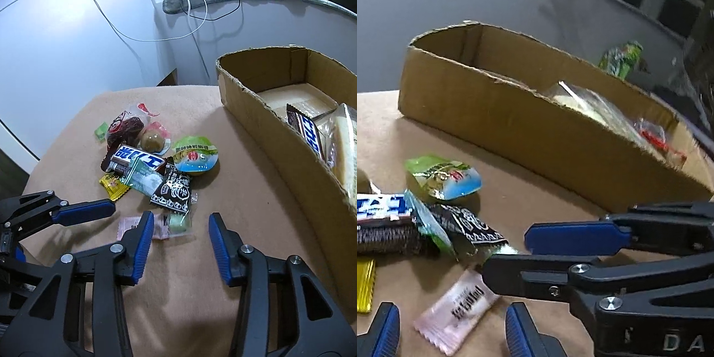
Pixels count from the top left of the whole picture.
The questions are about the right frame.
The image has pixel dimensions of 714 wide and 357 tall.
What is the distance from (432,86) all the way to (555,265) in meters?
0.155

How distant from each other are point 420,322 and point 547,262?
61mm

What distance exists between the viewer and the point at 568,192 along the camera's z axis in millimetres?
234

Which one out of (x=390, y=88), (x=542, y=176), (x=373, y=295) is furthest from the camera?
(x=390, y=88)

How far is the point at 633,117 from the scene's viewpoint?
35.0cm

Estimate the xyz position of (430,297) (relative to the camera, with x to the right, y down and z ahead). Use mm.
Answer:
(-47, 55, 129)

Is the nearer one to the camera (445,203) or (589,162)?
(445,203)

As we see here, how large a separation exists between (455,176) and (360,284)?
0.080 meters

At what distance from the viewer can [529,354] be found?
83mm

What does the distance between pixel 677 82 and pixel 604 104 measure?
3.923 feet

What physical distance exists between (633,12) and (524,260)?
1.030 m

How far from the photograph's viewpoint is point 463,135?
0.749ft

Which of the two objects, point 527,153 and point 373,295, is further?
point 527,153

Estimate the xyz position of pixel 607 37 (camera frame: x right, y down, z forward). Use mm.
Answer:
(259, -458, 912)

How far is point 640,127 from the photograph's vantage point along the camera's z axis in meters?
0.291

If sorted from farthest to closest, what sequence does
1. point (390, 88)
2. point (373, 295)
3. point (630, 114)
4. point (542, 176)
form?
point (390, 88)
point (630, 114)
point (542, 176)
point (373, 295)

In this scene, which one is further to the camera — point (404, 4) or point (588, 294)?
point (404, 4)

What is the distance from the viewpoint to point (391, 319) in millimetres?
91

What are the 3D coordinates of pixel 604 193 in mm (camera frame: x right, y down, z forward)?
(52, 10, 228)

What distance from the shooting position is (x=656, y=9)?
1903mm

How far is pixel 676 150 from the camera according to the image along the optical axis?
0.309m

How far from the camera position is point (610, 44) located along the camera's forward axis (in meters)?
0.939

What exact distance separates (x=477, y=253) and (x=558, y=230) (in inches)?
1.84
